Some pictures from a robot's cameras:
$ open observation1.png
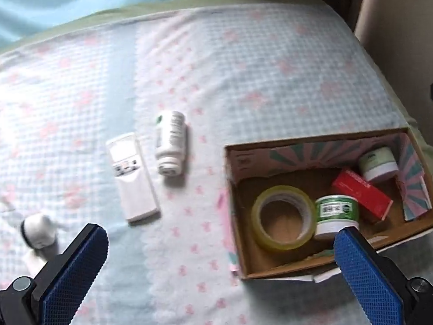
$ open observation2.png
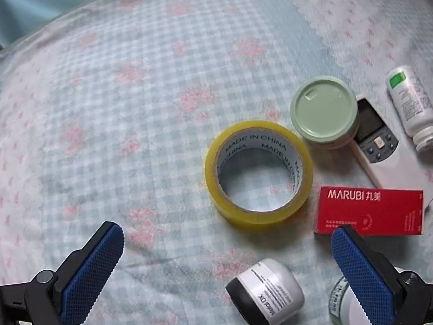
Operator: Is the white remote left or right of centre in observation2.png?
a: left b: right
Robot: b: right
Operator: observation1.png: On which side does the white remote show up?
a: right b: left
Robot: b: left
